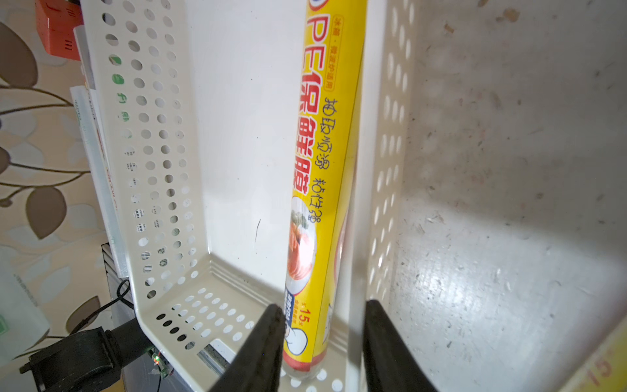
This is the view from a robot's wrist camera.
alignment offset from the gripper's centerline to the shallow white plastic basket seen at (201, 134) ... Left 13.1 cm and up 3.4 cm
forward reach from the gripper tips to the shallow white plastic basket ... 18.1 cm
